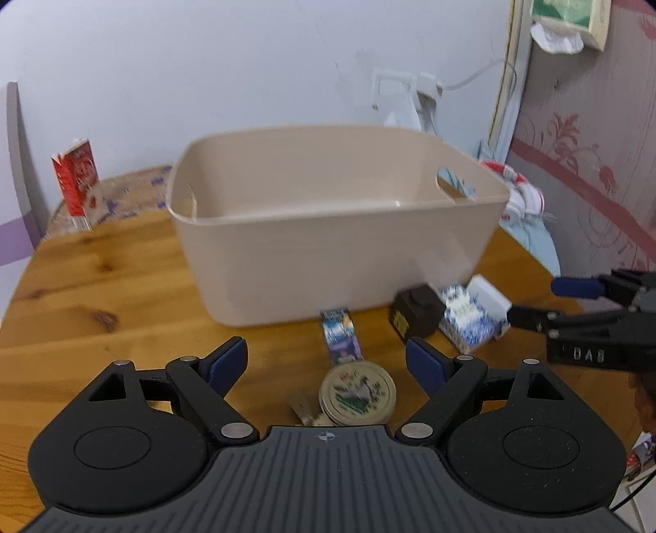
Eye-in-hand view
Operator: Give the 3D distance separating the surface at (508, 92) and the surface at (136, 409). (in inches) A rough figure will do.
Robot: Approximately 37 inches.
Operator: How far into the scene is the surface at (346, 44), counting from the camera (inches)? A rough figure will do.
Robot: It's roughly 20 inches from the lens.
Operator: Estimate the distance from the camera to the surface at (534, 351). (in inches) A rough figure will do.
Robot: Looks like 10 inches.
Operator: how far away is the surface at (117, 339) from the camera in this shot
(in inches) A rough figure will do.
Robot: I'd say 9 inches.
